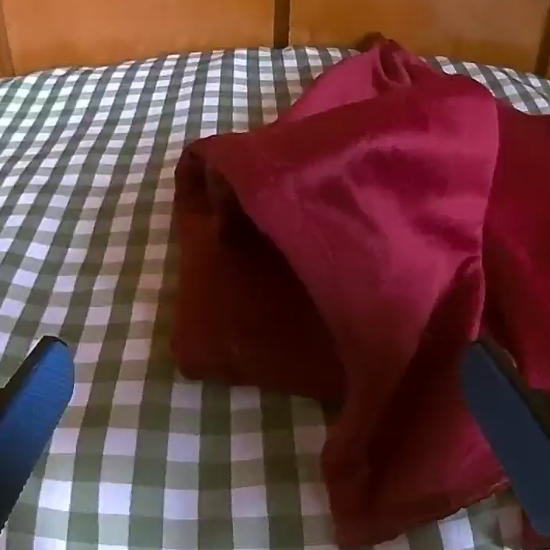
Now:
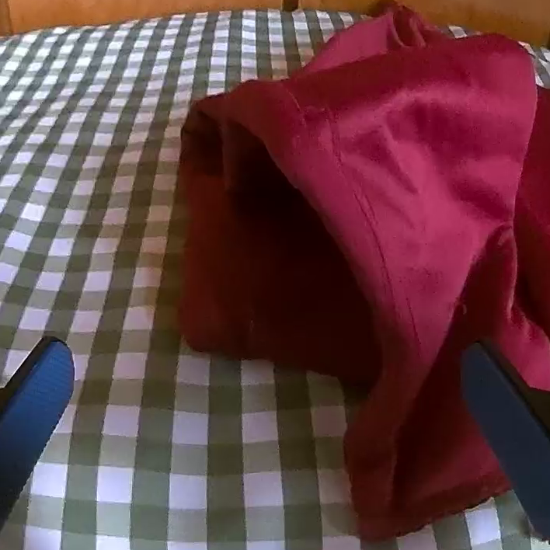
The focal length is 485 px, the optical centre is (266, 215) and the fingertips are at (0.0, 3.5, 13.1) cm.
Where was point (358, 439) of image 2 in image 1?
[332, 456]
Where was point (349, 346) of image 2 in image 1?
[329, 372]
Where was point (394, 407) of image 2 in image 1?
[362, 427]
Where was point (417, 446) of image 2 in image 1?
[387, 462]
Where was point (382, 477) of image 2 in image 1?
[355, 490]
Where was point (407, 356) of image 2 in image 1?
[372, 381]
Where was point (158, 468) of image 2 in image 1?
[153, 483]
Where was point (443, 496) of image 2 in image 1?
[414, 507]
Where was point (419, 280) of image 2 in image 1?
[384, 312]
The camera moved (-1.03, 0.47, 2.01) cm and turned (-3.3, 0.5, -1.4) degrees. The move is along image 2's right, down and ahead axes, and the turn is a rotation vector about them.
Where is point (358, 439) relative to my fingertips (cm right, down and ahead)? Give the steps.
In image 1: (332, 456)
Lens distortion: noticeable, but triangulation still works here
With the camera's turn undone = (332, 456) rotated by (3.3, -0.5, 1.4) degrees = (321, 423)
Disparity in x = 321 − 358 = -37 px
Pixels from centre = 321 − 266 = 55 px
Depth = (focal length × move right − pixels from centre × move ahead) ÷ disparity = (485 × (-1.03) − 55 × 2.01) ÷ (-37) = (-499.55 − 110.55) ÷ (-37) = -610.1 ÷ (-37) = 16.5 cm
Right of the camera ≈ 3.4 cm
Down from the camera ≈ 8.3 cm
From the fingertips = (right, down, depth) − fingertips = (3.4, 8.3, 16.5) − (0.0, 3.5, 13.1) = (3.4, 4.8, 3.4) cm
Between the fingers? no
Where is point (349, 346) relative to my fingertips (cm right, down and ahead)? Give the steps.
In image 1: (329, 372)
Lens distortion: small
With the camera's turn undone = (329, 372) rotated by (3.3, -0.5, 1.4) degrees = (320, 343)
Disparity in x = 320 − 349 = -29 px
Pixels from centre = 320 − 266 = 54 px
Depth = (focal length × move right − pixels from centre × move ahead) ÷ disparity = (485 × (-1.03) − 54 × 2.01) ÷ (-29) = (-499.55 − 108.54) ÷ (-29) = -608.09 ÷ (-29) = 21.0 cm
Right of the camera ≈ 3.7 cm
Down from the camera ≈ 5.9 cm
From the fingertips = (right, down, depth) − fingertips = (3.7, 5.9, 21.0) − (0.0, 3.5, 13.1) = (3.7, 2.4, 7.9) cm
Between the fingers? no
